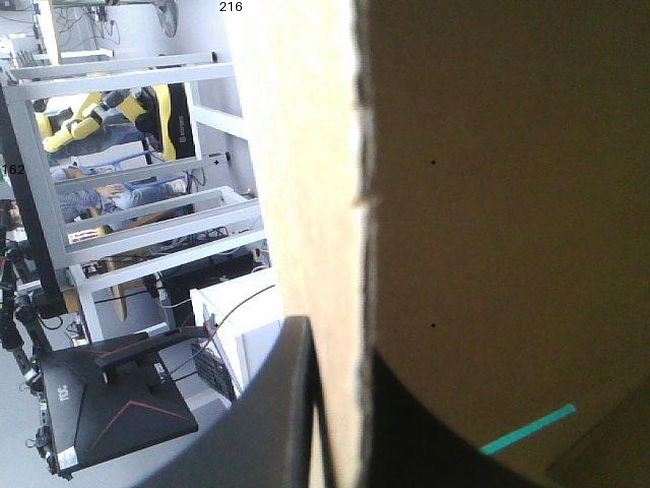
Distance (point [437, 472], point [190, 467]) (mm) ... 30
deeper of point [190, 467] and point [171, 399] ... point [171, 399]
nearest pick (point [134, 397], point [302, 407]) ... point [302, 407]
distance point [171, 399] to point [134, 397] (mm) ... 109
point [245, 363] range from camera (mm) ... 1620
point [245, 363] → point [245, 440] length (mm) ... 1628
